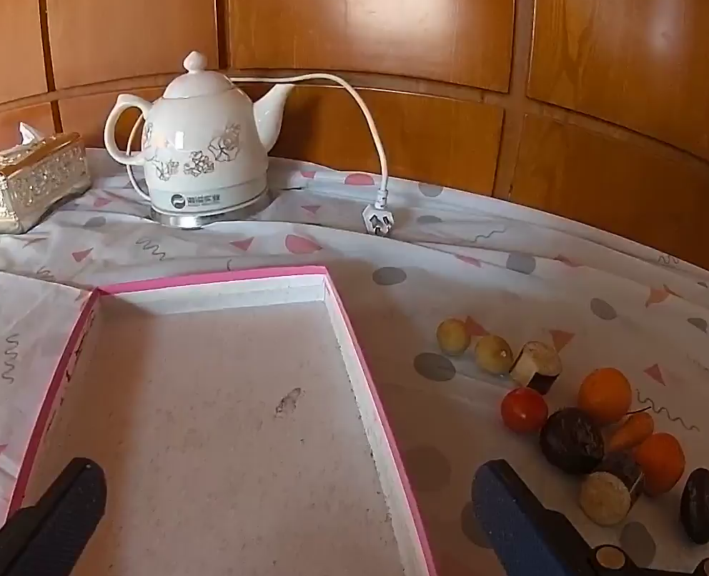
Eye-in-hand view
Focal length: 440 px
> Which of these two is further from the camera: the surface at <77, 36>, the surface at <490, 82>? Tell me briefly.
the surface at <77, 36>
> Depth to the surface at <255, 114>, please. Tell me briefly.
It's 45.7 centimetres away.
> I want to know how far the surface at <607, 249> is from the surface at <387, 216>. Tell me briefly.
Estimated: 27.5 centimetres.
